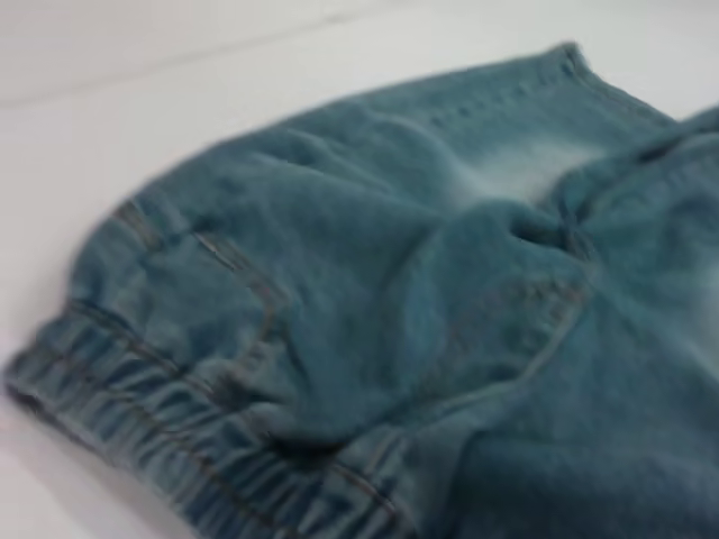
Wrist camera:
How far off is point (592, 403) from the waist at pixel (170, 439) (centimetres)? It's about 17.2 centimetres.
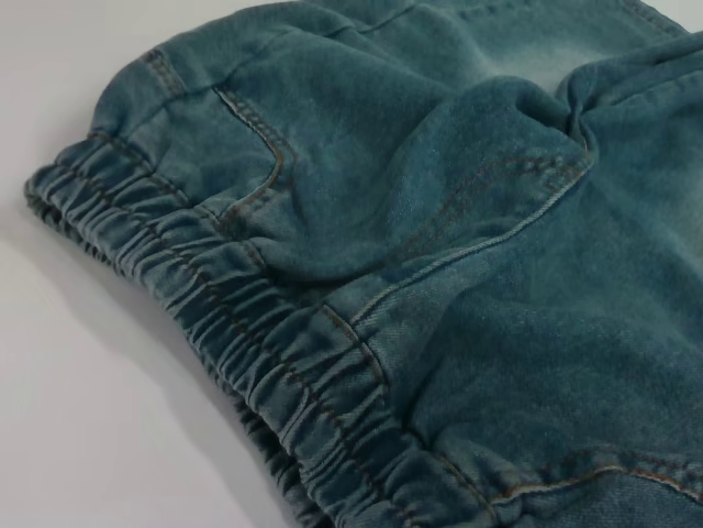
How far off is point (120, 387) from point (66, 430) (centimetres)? It's about 2.2 centimetres.
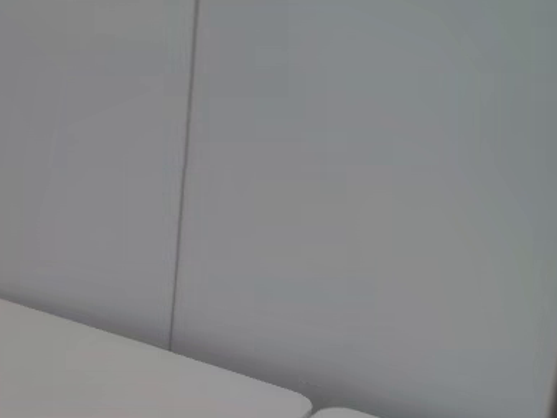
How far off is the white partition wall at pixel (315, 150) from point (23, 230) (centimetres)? It's about 36.5 centimetres.
